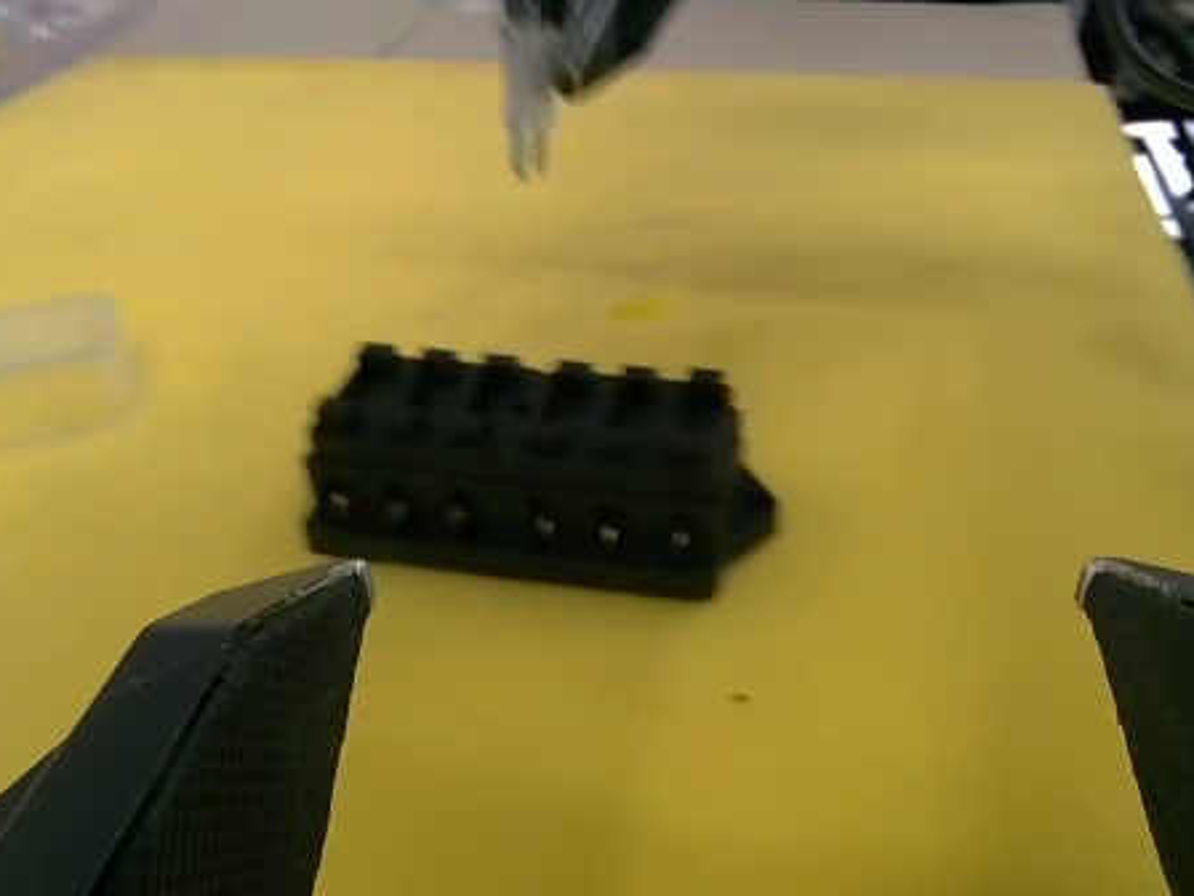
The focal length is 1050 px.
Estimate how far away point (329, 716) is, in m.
0.090
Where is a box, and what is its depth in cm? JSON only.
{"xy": [539, 473], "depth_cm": 20.9}
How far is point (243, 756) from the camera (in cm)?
7.0
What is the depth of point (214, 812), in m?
0.066
